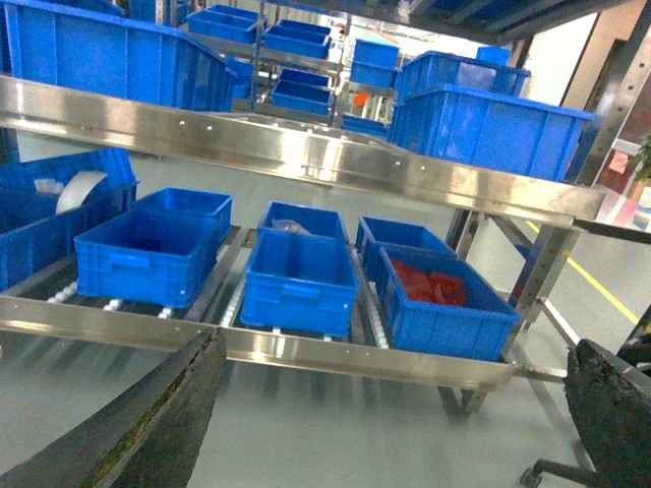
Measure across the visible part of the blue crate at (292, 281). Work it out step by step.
Real span ≈ 31.3 cm
Endpoints: (246, 276), (356, 290)
Span in pixels = √((356 − 246)² + (290 − 276)²) = 111 px
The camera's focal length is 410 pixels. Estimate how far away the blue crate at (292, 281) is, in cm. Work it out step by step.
Distance = focal length × real span / span in pixels = 410 × 31.3 / 111 = 115.6 cm
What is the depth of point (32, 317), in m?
1.086
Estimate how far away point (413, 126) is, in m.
1.122
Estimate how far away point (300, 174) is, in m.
0.903
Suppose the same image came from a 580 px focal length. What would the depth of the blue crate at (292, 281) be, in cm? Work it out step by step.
Distance = focal length × real span / span in pixels = 580 × 31.3 / 111 = 163.5 cm
